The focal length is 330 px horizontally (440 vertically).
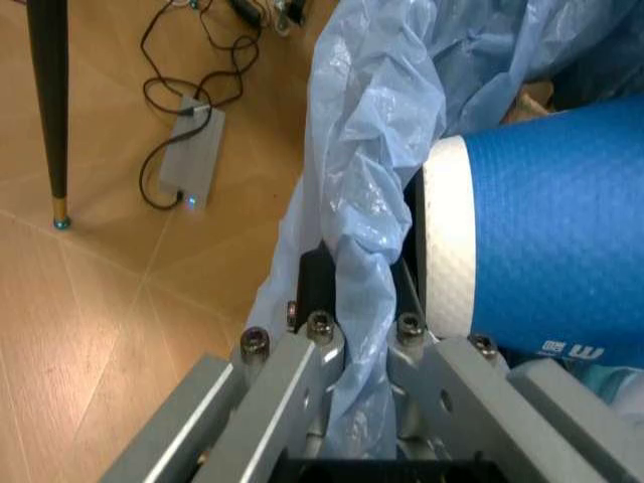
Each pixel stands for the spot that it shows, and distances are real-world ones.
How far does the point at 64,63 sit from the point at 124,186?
381 millimetres

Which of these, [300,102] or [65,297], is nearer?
[65,297]

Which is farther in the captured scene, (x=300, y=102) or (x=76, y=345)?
(x=300, y=102)

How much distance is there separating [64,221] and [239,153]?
0.495m

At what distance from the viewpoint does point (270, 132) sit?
116.8cm

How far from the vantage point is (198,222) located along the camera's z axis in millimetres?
948

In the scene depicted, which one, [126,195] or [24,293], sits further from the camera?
[126,195]

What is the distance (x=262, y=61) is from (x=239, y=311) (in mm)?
752

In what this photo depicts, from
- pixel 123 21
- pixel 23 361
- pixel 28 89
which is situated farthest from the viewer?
pixel 123 21

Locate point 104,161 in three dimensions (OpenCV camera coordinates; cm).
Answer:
(-59.1, -16.9, 89.2)

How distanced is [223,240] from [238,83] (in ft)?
1.566

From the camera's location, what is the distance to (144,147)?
3.119 ft

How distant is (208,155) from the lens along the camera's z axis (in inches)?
38.93

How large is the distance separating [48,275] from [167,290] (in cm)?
25.6

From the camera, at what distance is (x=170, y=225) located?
0.911m

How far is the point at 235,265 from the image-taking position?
37.55 inches

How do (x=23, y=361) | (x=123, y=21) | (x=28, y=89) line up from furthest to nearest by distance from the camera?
1. (x=123, y=21)
2. (x=28, y=89)
3. (x=23, y=361)

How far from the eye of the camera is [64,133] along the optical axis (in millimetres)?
639

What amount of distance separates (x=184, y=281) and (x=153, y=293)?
0.078 metres

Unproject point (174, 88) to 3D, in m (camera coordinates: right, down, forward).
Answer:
(-0.471, -0.378, 1.057)

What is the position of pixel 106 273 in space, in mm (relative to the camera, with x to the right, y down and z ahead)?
(-530, 54, 809)

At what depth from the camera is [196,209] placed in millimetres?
957

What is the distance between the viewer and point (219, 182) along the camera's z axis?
101.9 cm
